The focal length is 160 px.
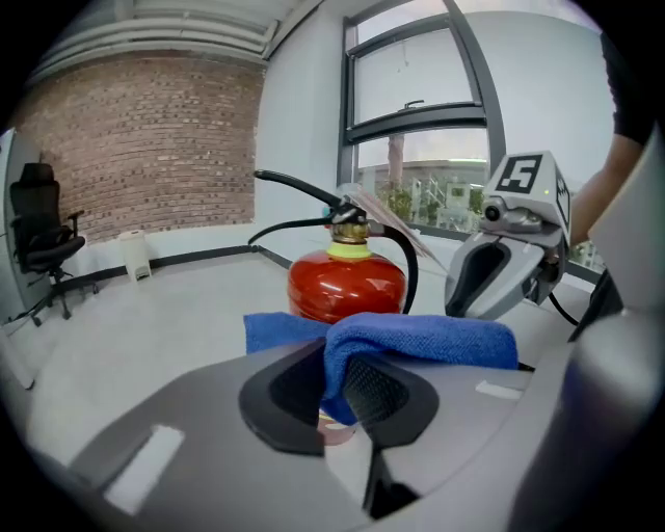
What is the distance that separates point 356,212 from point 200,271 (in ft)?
4.897

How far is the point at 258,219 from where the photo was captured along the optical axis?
164.9 centimetres

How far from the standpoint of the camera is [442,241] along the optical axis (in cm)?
56.6

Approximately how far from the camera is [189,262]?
1.298 m

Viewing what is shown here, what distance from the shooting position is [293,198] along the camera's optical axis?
104.2cm

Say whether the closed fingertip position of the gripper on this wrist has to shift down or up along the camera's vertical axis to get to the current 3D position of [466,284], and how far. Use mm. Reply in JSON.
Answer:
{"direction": "up", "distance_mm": 32}

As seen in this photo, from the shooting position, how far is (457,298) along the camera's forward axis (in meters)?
0.121

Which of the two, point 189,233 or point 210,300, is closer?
point 210,300

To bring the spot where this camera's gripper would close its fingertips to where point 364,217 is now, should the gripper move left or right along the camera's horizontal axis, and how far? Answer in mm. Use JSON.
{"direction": "right", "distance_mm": 23}

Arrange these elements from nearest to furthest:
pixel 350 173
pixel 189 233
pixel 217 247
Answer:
pixel 350 173, pixel 189 233, pixel 217 247

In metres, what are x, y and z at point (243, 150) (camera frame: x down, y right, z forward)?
(-1.279, -0.983, 1.411)

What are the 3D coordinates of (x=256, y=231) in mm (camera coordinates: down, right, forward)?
(-382, -892, 1755)

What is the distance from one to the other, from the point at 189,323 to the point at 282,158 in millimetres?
1257

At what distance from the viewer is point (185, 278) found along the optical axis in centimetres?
94.5

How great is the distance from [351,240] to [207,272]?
140.6cm

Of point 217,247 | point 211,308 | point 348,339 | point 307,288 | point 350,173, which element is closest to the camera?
point 348,339

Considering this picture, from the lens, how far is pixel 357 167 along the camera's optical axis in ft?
3.405

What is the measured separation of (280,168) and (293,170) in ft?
0.769

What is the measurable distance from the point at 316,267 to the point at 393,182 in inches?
38.89

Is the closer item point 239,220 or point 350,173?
point 350,173

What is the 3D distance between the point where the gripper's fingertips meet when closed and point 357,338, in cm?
2.6

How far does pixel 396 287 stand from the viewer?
13.5cm

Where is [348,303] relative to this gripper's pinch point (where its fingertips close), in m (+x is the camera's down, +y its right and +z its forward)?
(-0.021, 0.006, 0.010)

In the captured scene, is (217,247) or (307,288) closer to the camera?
(307,288)

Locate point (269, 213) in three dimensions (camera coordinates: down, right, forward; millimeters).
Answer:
(-466, -574, 1384)

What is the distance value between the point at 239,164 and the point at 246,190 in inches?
12.22

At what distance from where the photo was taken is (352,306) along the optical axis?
12.0 centimetres
